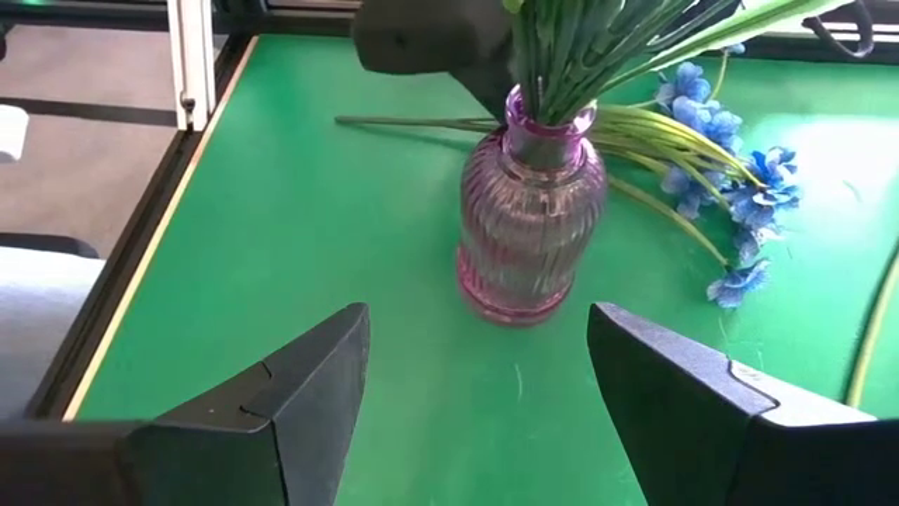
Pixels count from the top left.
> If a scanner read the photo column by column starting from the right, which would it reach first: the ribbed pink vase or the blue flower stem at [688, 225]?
the blue flower stem
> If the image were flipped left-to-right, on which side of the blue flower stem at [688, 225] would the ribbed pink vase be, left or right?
right
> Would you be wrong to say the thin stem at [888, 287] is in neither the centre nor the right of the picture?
yes
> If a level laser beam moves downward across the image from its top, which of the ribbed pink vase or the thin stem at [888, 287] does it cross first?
the ribbed pink vase
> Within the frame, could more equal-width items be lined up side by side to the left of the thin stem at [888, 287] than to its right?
yes
